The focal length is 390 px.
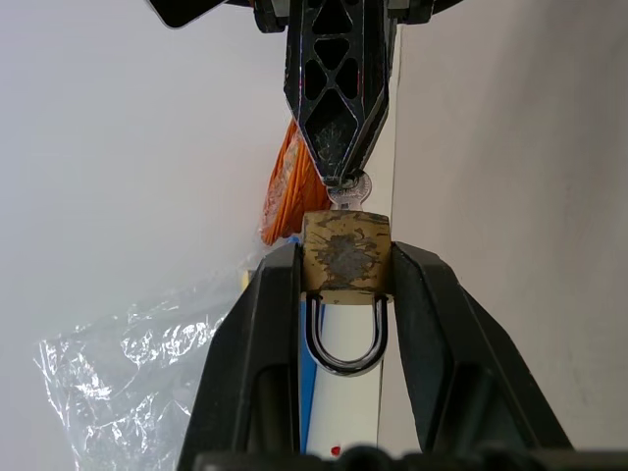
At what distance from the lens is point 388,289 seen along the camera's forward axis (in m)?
0.093

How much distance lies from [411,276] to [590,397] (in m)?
0.117

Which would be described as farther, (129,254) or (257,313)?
(129,254)

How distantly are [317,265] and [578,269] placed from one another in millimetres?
129

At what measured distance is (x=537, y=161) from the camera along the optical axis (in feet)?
0.653

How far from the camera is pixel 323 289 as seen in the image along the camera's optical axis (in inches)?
3.65

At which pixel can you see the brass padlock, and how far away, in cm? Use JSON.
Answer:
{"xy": [343, 254], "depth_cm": 9.5}

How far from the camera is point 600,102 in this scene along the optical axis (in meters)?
0.171

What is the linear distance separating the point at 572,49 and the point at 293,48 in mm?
168

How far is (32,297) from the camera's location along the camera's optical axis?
1.817 feet

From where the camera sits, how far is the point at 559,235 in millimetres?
174

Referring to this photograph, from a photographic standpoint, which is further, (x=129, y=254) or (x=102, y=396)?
(x=129, y=254)

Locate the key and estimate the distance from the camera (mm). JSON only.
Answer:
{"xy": [346, 193], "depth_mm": 107}

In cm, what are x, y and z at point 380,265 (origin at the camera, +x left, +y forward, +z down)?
(-1.6, 9.4, 0.7)

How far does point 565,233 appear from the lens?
0.172 m

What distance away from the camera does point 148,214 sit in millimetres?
660

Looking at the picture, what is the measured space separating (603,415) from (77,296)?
0.637m

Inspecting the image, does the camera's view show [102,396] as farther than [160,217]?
No

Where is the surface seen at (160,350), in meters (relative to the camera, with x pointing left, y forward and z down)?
(0.208, 0.524, 0.154)
